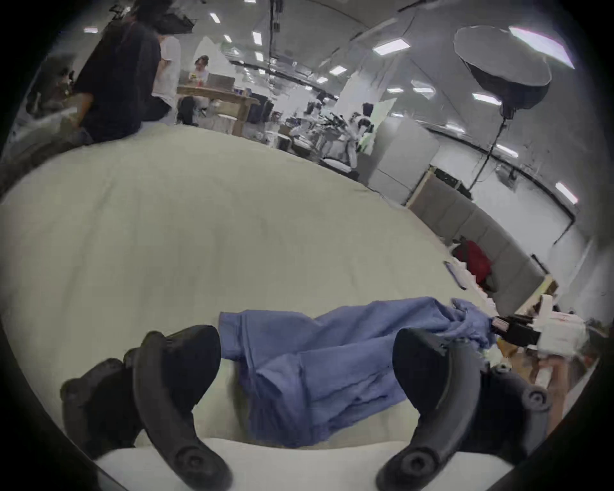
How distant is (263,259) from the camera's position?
23.5cm

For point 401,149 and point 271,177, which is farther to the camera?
point 401,149

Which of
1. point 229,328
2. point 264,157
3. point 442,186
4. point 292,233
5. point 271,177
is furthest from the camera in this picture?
point 442,186

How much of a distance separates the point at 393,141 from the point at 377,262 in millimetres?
3207

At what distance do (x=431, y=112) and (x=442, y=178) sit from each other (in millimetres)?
4596

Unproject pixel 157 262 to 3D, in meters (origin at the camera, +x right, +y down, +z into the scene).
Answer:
(-0.163, 0.018, 0.154)

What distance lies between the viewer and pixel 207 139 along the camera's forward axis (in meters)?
0.59

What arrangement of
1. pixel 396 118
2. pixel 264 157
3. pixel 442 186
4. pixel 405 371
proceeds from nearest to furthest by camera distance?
pixel 405 371 < pixel 264 157 < pixel 442 186 < pixel 396 118

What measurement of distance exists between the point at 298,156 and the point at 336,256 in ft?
11.59

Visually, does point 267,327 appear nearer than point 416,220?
Yes

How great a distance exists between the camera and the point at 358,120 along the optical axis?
2.40m

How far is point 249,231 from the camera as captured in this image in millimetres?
264

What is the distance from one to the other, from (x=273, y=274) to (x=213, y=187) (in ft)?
0.76

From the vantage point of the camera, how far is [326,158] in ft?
9.44

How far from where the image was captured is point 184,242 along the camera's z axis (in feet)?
0.63

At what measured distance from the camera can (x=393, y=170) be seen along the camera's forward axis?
293.8 centimetres

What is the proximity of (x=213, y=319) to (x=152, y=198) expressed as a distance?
230 mm

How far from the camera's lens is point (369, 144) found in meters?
3.13

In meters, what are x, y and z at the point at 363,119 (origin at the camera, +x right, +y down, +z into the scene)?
(0.881, -1.995, 2.335)

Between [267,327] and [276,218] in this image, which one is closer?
[267,327]

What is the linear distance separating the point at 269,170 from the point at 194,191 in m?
0.30

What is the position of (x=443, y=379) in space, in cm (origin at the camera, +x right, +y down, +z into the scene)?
(5.3, 5.2, 4.4)

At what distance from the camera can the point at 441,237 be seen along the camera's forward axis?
3.255 feet
